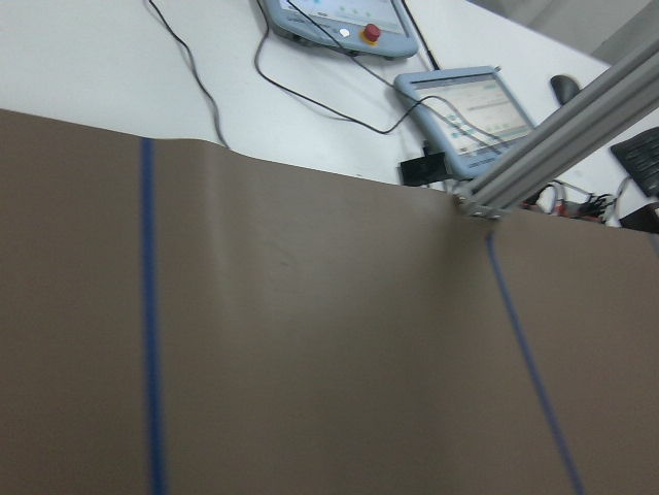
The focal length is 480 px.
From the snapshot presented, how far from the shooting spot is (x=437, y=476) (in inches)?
16.34

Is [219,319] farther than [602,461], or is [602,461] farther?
[602,461]

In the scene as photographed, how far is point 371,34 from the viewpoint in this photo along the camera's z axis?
2.609 ft

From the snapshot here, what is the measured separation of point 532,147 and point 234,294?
344mm

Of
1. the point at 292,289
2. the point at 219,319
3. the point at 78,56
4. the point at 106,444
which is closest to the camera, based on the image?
the point at 106,444

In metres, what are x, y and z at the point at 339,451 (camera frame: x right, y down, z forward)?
(0.007, 0.162, 0.386)

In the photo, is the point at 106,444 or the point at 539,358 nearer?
the point at 106,444

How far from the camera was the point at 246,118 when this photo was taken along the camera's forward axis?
2.133 ft

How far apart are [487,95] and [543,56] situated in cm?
42.7

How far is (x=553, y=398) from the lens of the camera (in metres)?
0.523

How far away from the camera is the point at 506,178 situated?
53.3 cm

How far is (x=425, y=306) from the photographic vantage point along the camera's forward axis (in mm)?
500

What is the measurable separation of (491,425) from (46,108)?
22.48 inches

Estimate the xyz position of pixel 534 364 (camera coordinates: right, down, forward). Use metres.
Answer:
(0.229, 0.127, 0.534)

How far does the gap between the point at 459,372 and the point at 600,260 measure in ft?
1.171

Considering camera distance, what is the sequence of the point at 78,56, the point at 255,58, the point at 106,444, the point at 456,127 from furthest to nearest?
the point at 456,127 → the point at 255,58 → the point at 78,56 → the point at 106,444

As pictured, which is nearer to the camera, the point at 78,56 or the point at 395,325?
the point at 395,325

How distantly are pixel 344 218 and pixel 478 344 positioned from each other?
7.70 inches

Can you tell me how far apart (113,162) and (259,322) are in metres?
0.186

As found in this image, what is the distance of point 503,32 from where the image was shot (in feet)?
3.816

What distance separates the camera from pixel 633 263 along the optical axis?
28.84 inches

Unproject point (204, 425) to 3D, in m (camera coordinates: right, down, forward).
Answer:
(-0.092, 0.128, 0.349)

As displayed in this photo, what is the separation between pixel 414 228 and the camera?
544 mm
